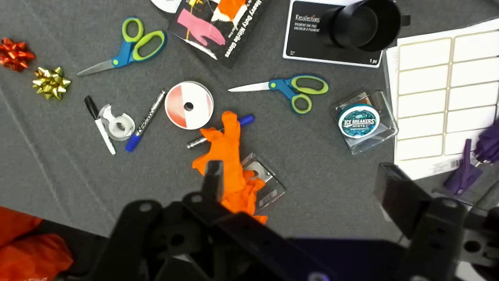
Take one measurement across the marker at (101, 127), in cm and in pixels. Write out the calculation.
True size ≈ 13.9 cm
Edges: (86, 96), (114, 154)
Apparent size = √((114 - 86)² + (154 - 96)²) = 64 px
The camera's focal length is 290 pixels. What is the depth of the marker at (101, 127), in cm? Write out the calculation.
Distance = focal length × true size / apparent size = 290 × 13.9 / 64 = 63.0 cm
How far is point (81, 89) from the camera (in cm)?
61.2
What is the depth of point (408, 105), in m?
0.614
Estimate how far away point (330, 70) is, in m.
0.588
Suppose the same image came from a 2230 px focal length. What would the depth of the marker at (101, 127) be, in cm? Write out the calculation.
Distance = focal length × true size / apparent size = 2230 × 13.9 / 64 = 484.3 cm
